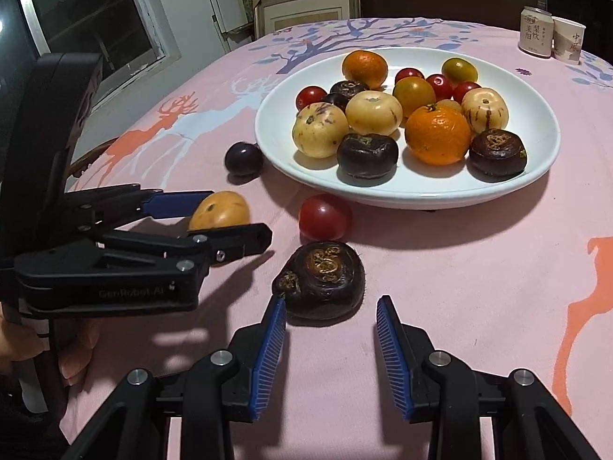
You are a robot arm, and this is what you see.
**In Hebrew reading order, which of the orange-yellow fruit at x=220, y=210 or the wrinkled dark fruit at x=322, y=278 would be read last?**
the orange-yellow fruit

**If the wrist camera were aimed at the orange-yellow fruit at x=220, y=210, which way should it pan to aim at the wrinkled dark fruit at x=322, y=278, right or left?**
right

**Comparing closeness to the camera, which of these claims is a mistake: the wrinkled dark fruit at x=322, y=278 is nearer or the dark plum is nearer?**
the dark plum is nearer

